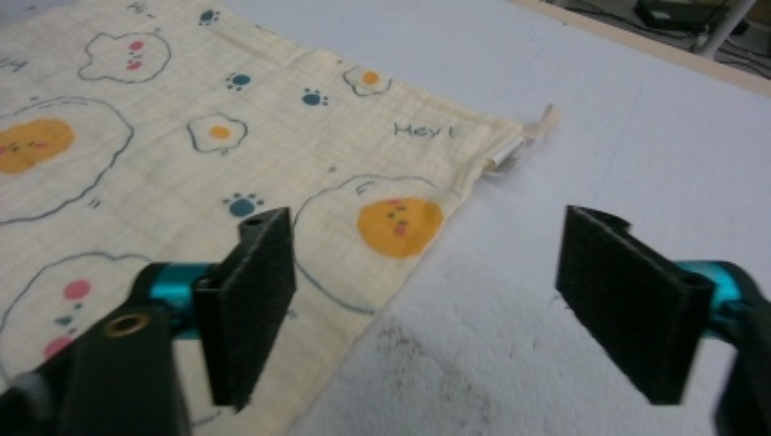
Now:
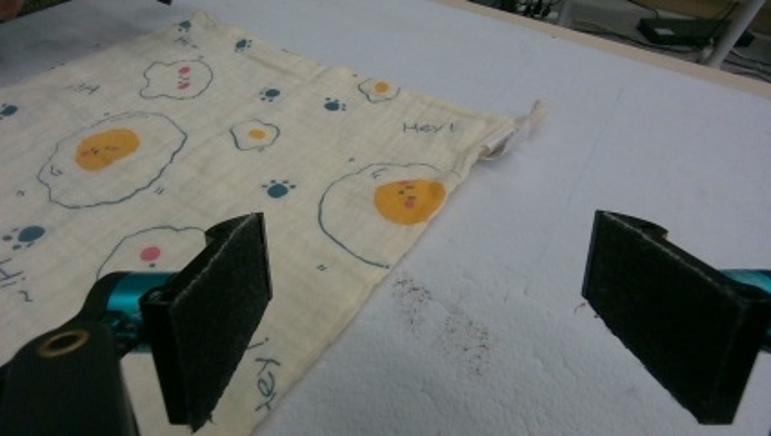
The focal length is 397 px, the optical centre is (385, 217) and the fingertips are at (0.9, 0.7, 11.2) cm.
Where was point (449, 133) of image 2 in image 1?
[448, 138]
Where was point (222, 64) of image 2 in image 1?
[183, 40]
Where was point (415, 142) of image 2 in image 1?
[408, 149]
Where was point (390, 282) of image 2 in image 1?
[374, 332]
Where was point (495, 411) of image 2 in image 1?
out of view
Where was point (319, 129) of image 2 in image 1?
[295, 129]
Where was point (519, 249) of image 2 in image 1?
[527, 290]
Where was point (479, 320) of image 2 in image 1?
[479, 383]
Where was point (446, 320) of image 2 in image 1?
[440, 383]
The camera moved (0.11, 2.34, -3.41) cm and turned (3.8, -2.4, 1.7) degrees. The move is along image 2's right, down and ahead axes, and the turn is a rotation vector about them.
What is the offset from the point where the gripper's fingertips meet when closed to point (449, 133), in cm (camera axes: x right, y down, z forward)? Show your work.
In image 1: (448, 138)
Lens distortion: small
Corrected for the turn = (448, 138) rotated by (-3.8, 2.4, -1.7) degrees = (462, 163)
Disparity in y = 163 - 133 = 30 px
Pixels from centre = 163 - 217 = -54 px
Depth = (focal length * move down - pixels from centre * move ahead) / disparity = (397 * 2.34 - (-54) * (-3.41)) / 30 = (928.98 - 184.14) / 30 = 744.84 / 30 = 24.8 cm
Right of the camera = (x - centre x) * depth / focal length = (449 - 385) * 24.8 / 397 = 4.0 cm
Down from the camera = (y - centre y) * depth / focal length = (133 - 217) * 24.8 / 397 = -5.2 cm
Offset = (right, down, depth) - fingertips = (4.0, -5.2, 24.8) - (0.9, 0.7, 11.2) = (3.1, -5.9, 13.6) cm
Between the fingers? no
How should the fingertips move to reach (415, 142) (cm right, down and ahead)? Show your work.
In image 1: (408, 149)
Lens distortion: small
Corrected for the turn = (408, 149) rotated by (-3.8, 2.4, -1.7) degrees = (423, 175)
Disparity in y = 175 - 142 = 33 px
Pixels from centre = 175 - 217 = -42 px
Depth = (focal length * move down - pixels from centre * move ahead) / disparity = (397 * 2.34 - (-42) * (-3.41)) / 33 = (928.98 - 143.22) / 33 = 785.76 / 33 = 23.8 cm
Right of the camera = (x - centre x) * depth / focal length = (415 - 385) * 23.8 / 397 = 1.8 cm
Down from the camera = (y - centre y) * depth / focal length = (142 - 217) * 23.8 / 397 = -4.5 cm
Offset = (right, down, depth) - fingertips = (1.8, -4.5, 23.8) - (0.9, 0.7, 11.2) = (0.9, -5.2, 12.6) cm
Between the fingers? no
